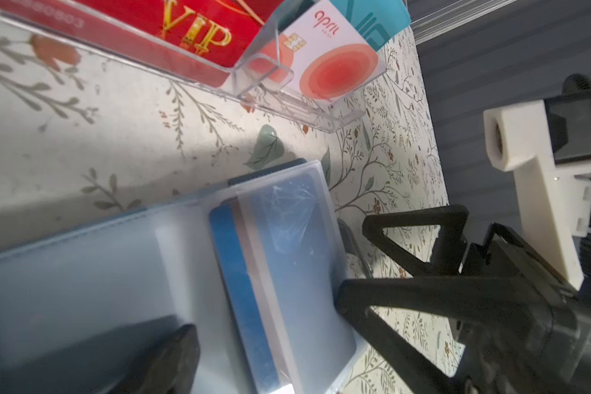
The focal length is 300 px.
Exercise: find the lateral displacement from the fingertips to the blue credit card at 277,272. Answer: 1 inch to the left
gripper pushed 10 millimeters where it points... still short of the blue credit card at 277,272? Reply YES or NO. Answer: YES
